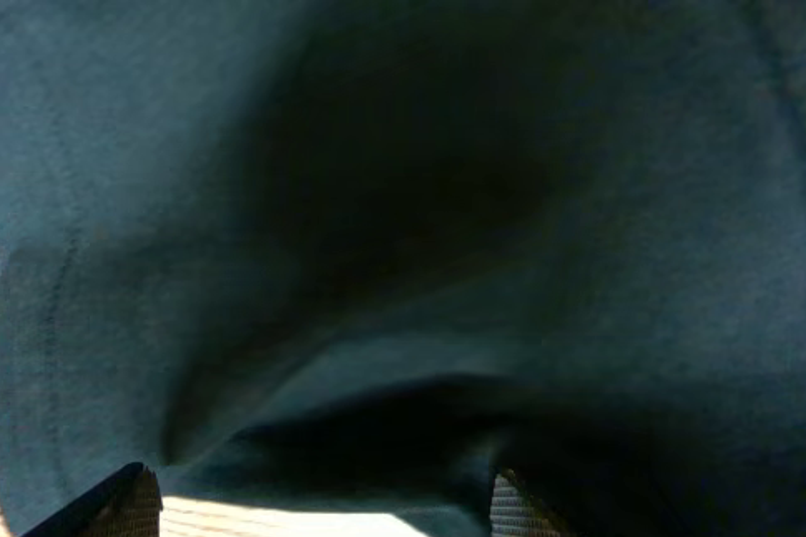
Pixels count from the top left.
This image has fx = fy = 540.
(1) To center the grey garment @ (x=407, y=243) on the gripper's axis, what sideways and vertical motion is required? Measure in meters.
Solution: Go 0.015 m to the right and 0.039 m up.
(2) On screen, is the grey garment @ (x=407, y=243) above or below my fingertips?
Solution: In the shot, the grey garment @ (x=407, y=243) is above the fingertips.
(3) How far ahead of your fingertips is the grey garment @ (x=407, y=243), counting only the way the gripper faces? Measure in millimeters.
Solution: I'd say 23 mm.
